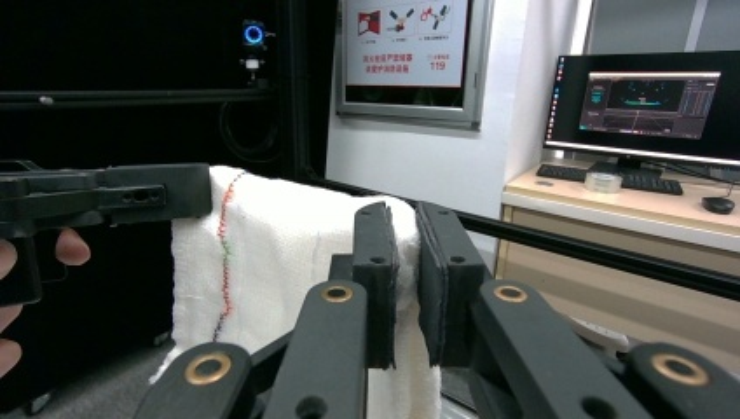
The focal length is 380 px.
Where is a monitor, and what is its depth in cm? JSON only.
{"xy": [646, 109], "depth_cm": 131.0}
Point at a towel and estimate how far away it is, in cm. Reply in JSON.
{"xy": [253, 252], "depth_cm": 16.8}
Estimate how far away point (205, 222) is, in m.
0.177
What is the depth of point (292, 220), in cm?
14.2
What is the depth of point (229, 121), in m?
1.352
